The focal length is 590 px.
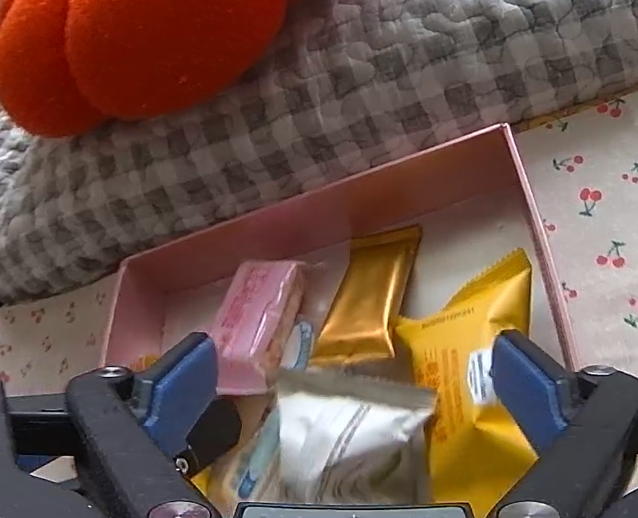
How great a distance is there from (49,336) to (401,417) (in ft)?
1.078

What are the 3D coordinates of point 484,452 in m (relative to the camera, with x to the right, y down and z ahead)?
(0.059, 0.071, 0.204)

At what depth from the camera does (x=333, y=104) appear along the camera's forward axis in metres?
0.349

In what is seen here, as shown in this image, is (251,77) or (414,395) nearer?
(414,395)

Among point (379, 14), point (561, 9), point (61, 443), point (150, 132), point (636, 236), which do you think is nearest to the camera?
point (61, 443)

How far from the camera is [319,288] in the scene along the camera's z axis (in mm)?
334

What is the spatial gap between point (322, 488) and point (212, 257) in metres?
0.180

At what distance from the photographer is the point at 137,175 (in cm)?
39.8

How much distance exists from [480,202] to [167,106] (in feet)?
0.643

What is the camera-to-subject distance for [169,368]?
0.365ft

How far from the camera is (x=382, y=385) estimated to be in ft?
0.767

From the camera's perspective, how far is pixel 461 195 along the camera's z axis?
310 millimetres

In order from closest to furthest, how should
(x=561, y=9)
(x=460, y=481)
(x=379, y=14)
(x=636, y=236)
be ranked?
(x=460, y=481), (x=636, y=236), (x=561, y=9), (x=379, y=14)

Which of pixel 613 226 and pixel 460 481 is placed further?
pixel 613 226

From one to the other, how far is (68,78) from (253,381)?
0.744 ft

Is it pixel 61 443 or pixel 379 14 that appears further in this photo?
pixel 379 14

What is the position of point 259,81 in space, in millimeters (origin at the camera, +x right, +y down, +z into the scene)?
(-39, -112, 368)

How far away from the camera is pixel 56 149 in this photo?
44.3 cm

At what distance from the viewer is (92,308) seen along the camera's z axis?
0.432m

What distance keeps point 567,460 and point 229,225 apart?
0.946 feet

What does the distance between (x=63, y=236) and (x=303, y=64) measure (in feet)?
0.729

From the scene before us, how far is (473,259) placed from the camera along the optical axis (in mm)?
301

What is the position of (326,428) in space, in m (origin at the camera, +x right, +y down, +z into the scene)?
(0.002, 0.067, 0.230)
